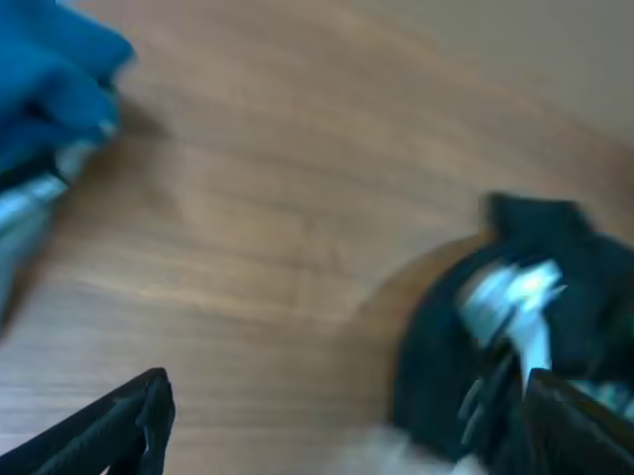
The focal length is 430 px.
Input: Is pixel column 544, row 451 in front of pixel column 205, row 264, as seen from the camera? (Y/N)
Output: Y.
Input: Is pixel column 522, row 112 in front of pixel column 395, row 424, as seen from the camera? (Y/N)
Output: N.
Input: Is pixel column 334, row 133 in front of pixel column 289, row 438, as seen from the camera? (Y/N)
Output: N.
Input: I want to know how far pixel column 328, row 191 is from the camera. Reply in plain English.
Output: Pixel column 328, row 191 sits 42.1 cm from the camera.
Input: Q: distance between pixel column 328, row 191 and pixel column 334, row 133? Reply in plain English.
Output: Measured point to point, pixel column 328, row 191 and pixel column 334, row 133 are 6.7 cm apart.
